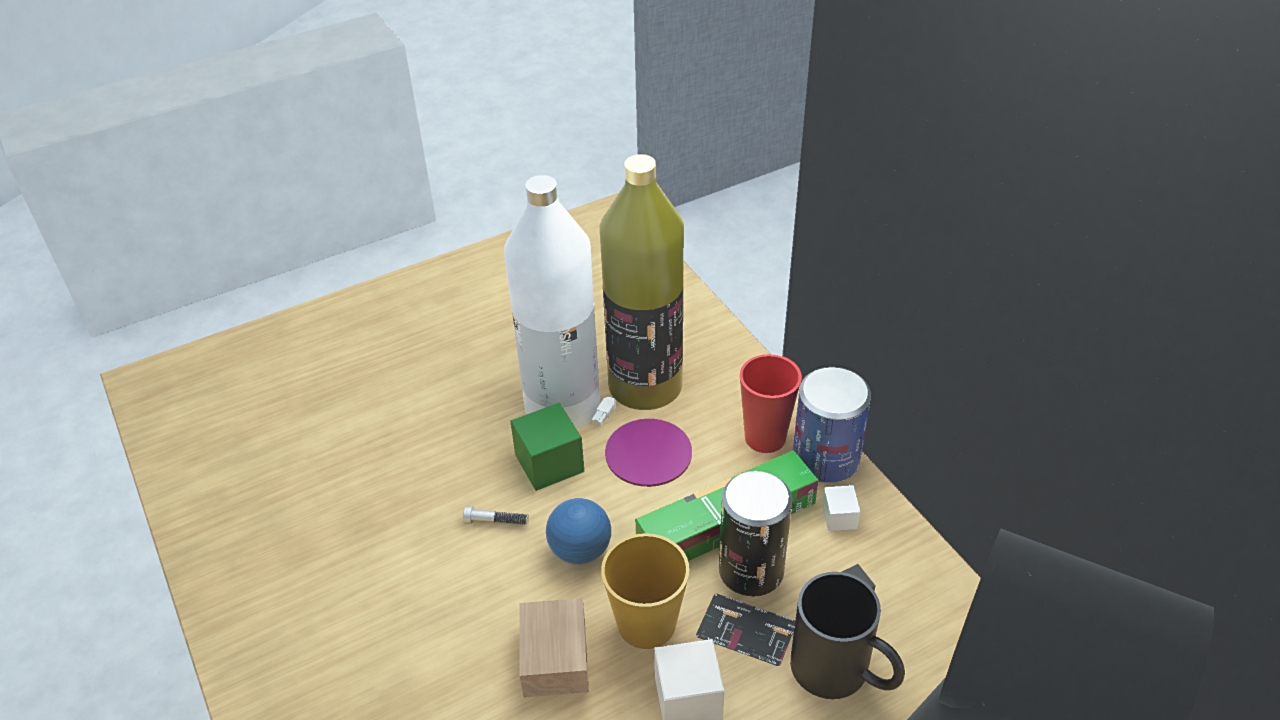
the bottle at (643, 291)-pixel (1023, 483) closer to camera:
the bottle at (643, 291)
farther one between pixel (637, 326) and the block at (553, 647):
pixel (637, 326)
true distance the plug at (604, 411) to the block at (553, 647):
1.1 ft
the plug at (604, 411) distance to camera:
4.3 ft
